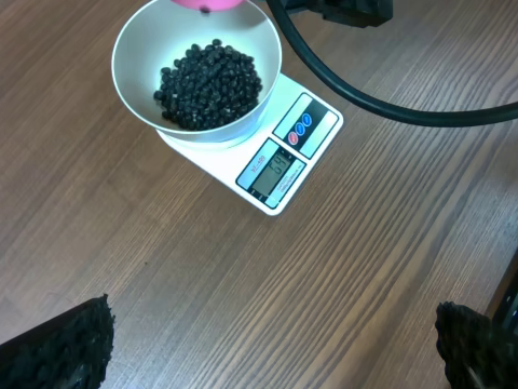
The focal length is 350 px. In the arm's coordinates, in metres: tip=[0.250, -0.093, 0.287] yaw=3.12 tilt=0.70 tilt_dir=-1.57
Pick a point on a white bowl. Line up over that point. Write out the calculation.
White bowl: pixel (165, 27)
Going straight down, the gripper lands at: (285, 293)
Error right in the image ≈ -0.135 m
Error up in the image ≈ 0.280 m
Image right, in the arm's axes = (cos(yaw), sin(yaw)) = (cos(3.12), sin(3.12)) = (-1.000, 0.022)
Image up, in the arm's axes = (-sin(yaw), cos(yaw)) = (-0.022, -1.000)
Move = error right * image right + error up * image up = -0.135 * (-1.000, 0.022) + 0.280 * (-0.022, -1.000) = (0.129, -0.283) m
Goal = tip + move = (0.250, -0.093) + (0.129, -0.283) = (0.379, -0.376) m
Length of the move = sqrt(0.129^2 + (-0.283)^2) = 0.311 m
Already lined up (within 0.02 m)? 0.311 >= 0.02, so no
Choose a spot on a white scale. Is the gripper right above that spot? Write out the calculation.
White scale: pixel (261, 163)
Going straight down, the gripper lands at: (285, 293)
Error right in the image ≈ -0.030 m
Error up in the image ≈ 0.143 m
Image right, in the arm's axes = (cos(yaw), sin(yaw)) = (cos(3.12), sin(3.12)) = (-1.000, 0.022)
Image up, in the arm's axes = (-sin(yaw), cos(yaw)) = (-0.022, -1.000)
Move = error right * image right + error up * image up = -0.030 * (-1.000, 0.022) + 0.143 * (-0.022, -1.000) = (0.027, -0.144) m
Goal = tip + move = (0.250, -0.093) + (0.027, -0.144) = (0.277, -0.237) m
Length of the move = sqrt(0.027^2 + (-0.144)^2) = 0.147 m
Lined up (within 0.02 m)? 0.147 >= 0.02, so no
